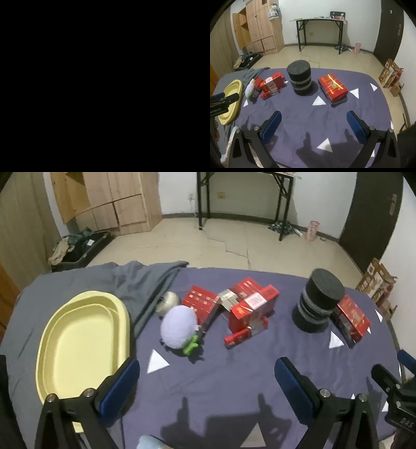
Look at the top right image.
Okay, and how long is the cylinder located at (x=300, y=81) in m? Around 0.12 m long.
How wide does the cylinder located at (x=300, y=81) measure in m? I'd estimate 0.07 m.
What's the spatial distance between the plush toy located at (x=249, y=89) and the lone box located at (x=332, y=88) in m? About 0.34 m.
